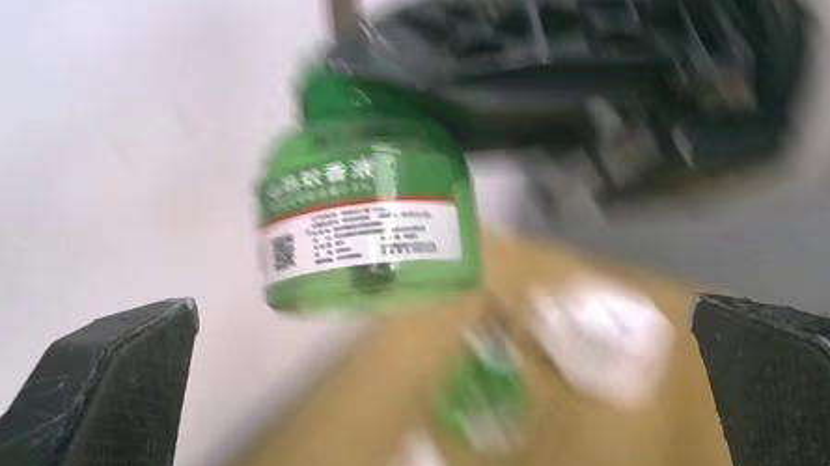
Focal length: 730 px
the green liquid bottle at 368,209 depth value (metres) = 0.13
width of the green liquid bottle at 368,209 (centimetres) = 4
